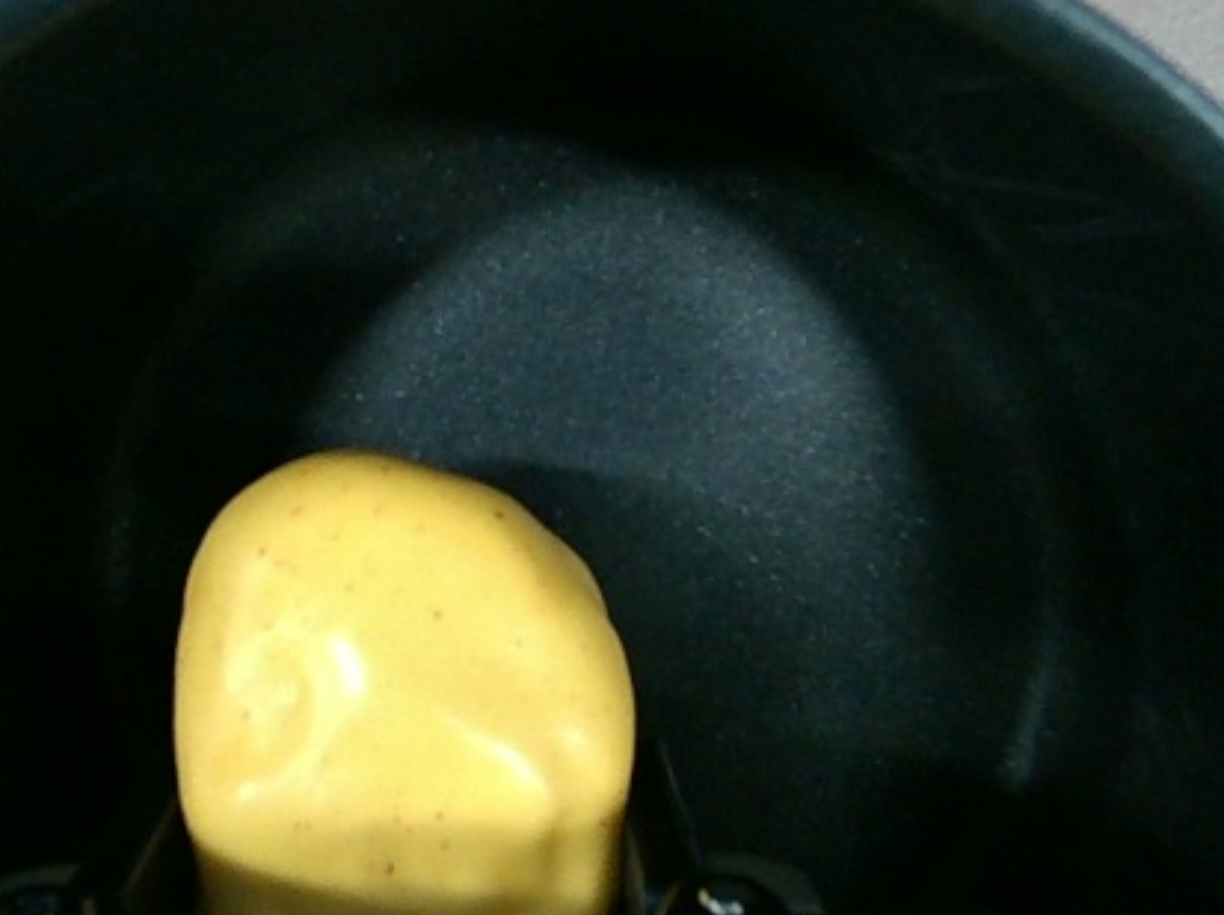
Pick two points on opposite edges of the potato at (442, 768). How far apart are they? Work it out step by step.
Real size ~ 4.9 cm
Opposite edges: (176, 768), (632, 768)
Size in the image = 632 - 176 = 456 px
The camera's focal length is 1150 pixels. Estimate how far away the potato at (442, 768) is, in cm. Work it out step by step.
Depth = focal length * real size / size in the image = 1150 * 4.9 / 456 = 12.4 cm
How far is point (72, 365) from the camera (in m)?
0.166
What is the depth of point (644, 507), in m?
0.176
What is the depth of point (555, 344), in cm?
17.7
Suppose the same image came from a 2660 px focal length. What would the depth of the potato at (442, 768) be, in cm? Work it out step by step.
Depth = focal length * real size / size in the image = 2660 * 4.9 / 456 = 28.6 cm
